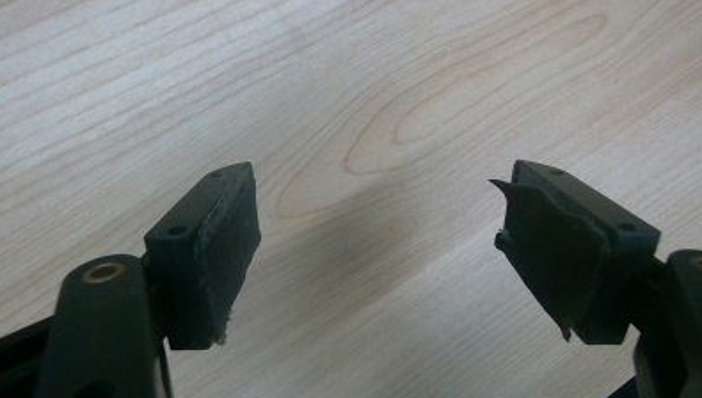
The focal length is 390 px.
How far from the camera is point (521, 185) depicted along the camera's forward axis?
95 millimetres

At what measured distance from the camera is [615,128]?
0.510ft

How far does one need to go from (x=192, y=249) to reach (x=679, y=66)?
20.1cm

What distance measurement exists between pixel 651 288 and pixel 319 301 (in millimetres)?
100

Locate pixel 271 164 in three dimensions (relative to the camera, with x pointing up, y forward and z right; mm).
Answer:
(13, 142, -29)

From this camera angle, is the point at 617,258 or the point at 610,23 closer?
the point at 617,258

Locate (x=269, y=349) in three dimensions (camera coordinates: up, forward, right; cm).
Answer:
(-5.4, 13.8, -2.9)

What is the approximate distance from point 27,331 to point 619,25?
0.697ft

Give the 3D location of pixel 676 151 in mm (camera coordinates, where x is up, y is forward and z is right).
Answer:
(20, 157, 136)

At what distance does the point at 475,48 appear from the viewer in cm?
15.2

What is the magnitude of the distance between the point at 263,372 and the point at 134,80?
0.114 m

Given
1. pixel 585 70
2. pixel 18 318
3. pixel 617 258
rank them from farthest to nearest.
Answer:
1. pixel 585 70
2. pixel 18 318
3. pixel 617 258

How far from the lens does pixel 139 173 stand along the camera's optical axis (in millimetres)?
137

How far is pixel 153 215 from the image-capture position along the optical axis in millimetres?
137

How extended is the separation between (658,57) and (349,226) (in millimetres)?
149

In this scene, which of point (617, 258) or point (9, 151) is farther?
point (9, 151)

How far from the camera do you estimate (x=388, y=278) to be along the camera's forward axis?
5.65 inches

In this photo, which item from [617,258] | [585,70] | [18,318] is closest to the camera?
[617,258]

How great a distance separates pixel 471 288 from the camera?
146mm

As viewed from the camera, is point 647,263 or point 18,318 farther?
point 18,318

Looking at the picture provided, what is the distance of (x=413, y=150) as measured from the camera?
0.147m

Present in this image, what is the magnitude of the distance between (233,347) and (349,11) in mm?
132

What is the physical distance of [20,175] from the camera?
0.134 metres
